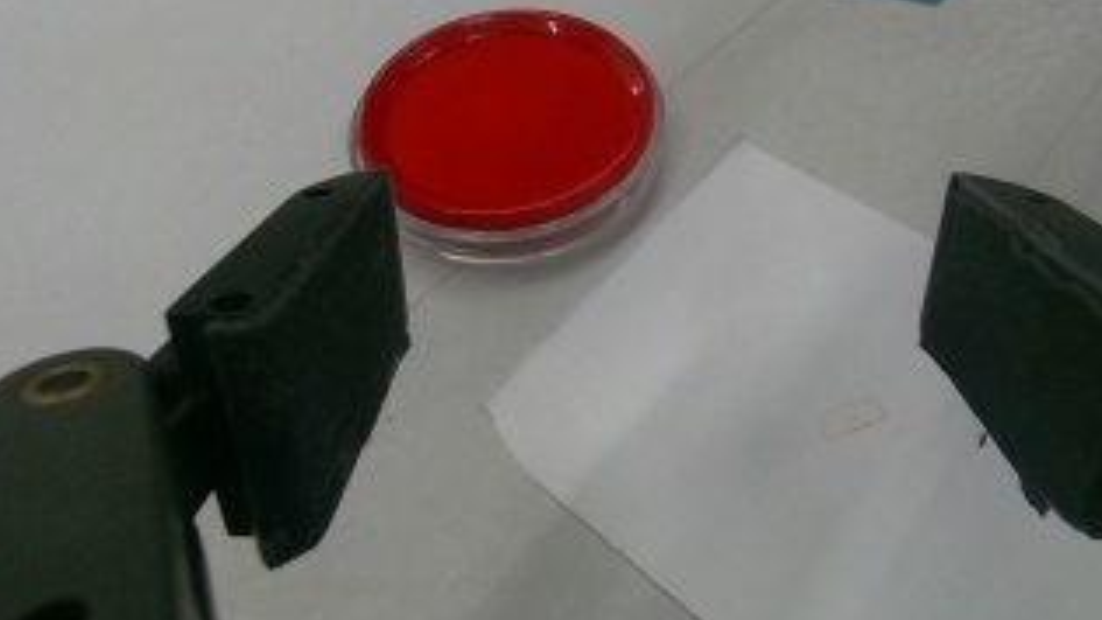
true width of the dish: 0.075 m
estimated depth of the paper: 0.155 m
